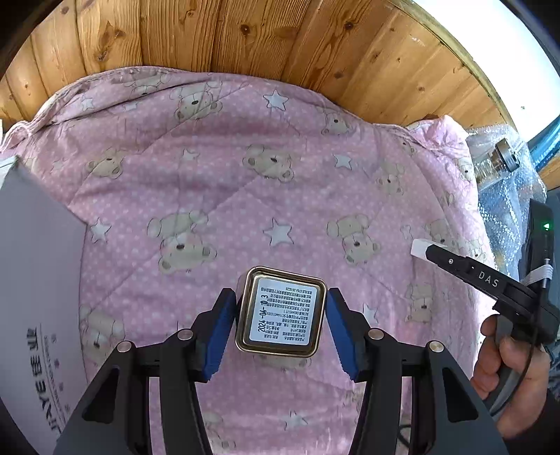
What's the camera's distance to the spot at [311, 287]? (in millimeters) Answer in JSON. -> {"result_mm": 117}
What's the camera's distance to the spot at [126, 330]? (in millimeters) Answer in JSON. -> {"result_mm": 136}
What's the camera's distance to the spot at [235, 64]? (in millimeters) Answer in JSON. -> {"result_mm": 197}
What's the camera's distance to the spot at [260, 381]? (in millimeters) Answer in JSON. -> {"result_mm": 155}
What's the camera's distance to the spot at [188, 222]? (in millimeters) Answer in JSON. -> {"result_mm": 181}
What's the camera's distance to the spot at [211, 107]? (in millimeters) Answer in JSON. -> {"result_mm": 193}
